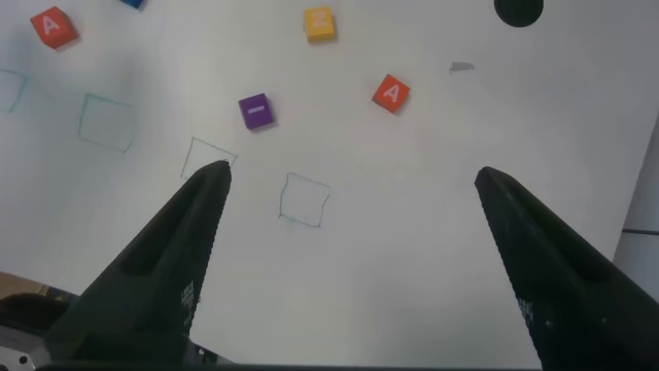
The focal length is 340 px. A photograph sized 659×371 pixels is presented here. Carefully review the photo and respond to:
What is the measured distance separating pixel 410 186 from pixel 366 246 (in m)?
0.084

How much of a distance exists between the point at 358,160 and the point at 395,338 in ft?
0.666

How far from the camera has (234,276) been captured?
36.5 cm

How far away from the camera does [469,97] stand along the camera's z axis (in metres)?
0.382

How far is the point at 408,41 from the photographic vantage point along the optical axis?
1.244ft

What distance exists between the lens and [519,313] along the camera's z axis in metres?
0.379

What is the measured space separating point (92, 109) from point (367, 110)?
0.987 feet

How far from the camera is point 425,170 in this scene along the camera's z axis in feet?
1.239

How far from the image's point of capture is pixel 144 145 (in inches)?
14.26

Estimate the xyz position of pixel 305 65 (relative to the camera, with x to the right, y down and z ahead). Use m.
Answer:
(-0.024, -0.138, 0.373)

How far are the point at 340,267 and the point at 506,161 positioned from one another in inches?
8.86

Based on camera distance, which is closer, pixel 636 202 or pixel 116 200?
pixel 116 200

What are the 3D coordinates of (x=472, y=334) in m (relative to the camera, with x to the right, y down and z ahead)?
(0.165, 0.164, 0.376)

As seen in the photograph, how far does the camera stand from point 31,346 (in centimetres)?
34.2

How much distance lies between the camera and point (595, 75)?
0.390m

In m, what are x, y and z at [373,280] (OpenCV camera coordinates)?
(0.052, 0.102, 0.372)

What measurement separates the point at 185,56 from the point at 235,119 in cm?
8.8

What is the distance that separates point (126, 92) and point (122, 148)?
62 millimetres

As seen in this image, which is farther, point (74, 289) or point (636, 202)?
point (636, 202)

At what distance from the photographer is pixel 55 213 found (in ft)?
1.169

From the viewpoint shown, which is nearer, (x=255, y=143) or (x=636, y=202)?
(x=255, y=143)
